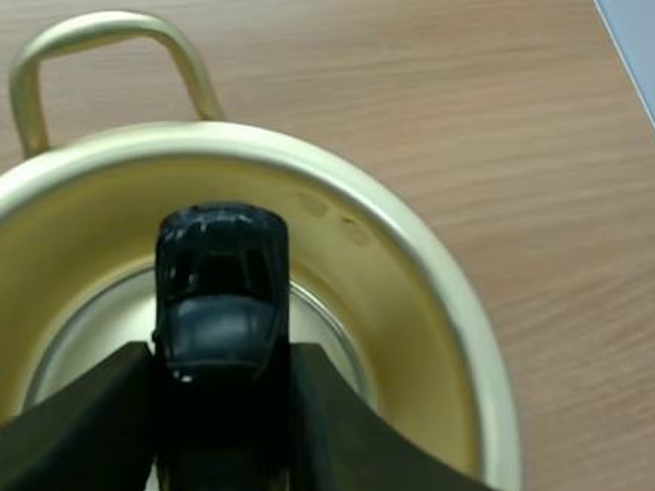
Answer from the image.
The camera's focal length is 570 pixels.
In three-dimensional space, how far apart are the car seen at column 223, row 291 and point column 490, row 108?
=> 191 millimetres
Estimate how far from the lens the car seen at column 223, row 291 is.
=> 111 millimetres
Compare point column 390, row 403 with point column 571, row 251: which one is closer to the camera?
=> point column 390, row 403
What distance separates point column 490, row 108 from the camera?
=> 261 millimetres
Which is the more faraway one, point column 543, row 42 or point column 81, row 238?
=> point column 543, row 42
